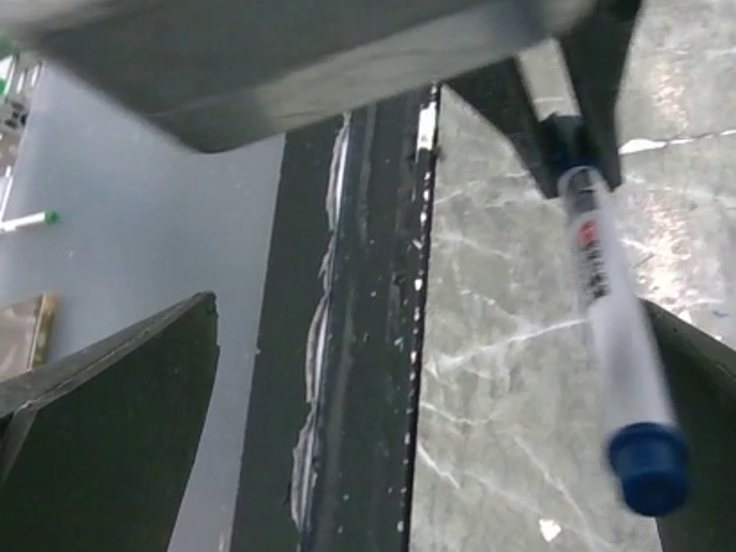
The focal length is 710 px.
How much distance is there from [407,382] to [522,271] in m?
0.083

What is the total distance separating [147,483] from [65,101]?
65.5 centimetres

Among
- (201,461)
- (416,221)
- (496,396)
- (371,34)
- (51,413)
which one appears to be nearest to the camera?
(371,34)

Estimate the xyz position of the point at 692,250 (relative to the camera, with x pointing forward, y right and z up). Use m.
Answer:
(0.293, 0.141, 0.011)

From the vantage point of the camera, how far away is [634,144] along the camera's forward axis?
1.057 ft

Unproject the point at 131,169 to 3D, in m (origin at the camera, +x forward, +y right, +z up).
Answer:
(0.587, -0.190, 0.087)

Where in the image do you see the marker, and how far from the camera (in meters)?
(609, 305), 0.115 meters

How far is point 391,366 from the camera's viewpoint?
376 millimetres

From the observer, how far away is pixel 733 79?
0.299 m

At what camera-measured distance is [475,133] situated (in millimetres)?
384

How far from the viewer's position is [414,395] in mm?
364

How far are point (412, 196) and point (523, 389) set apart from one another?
130 mm

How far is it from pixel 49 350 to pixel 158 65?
0.588 meters

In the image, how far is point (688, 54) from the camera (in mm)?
315

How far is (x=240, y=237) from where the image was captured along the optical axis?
477 millimetres

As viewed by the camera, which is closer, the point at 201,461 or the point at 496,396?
the point at 496,396

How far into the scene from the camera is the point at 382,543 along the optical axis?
353 mm

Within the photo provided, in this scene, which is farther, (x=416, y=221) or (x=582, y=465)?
(x=416, y=221)
